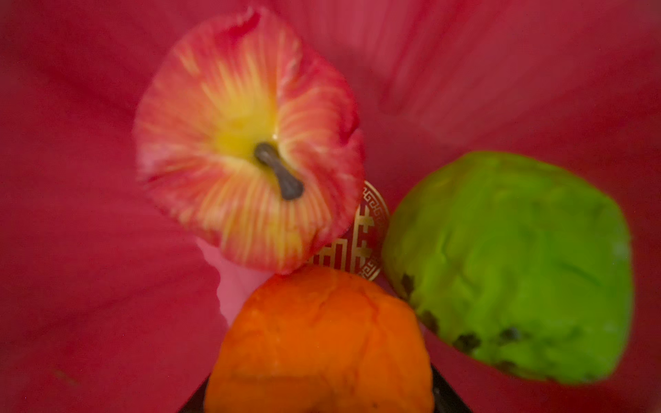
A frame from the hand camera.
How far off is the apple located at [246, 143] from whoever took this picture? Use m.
It's roughly 0.052 meters from the lens.

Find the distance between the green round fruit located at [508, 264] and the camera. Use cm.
The camera is 5.7 centimeters from the green round fruit located at [508, 264].

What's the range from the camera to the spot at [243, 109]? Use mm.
Maybe 51 millimeters.

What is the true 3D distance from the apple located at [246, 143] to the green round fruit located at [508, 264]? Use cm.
6.8 centimeters

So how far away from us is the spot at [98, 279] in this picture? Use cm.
That's 9.4 centimeters.

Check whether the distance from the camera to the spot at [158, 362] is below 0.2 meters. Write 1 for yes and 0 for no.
1

